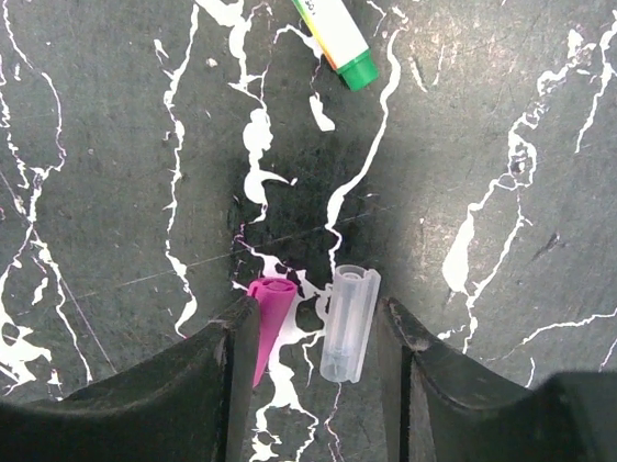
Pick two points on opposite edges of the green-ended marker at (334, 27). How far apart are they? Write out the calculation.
True span ≈ 1.1 cm
Endpoints: (315, 40), (352, 17)
Apparent span = √((352 - 315)² + (40 - 17)²) = 44 px
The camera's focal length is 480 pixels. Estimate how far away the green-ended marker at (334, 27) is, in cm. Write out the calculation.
Depth = focal length × true span / apparent span = 480 × 1.1 / 44 = 12.0 cm
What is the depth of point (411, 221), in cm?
15.1
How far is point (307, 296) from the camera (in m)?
0.162
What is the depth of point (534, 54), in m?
0.132
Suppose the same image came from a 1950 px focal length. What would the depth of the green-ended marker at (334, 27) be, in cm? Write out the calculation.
Depth = focal length × true span / apparent span = 1950 × 1.1 / 44 = 48.8 cm
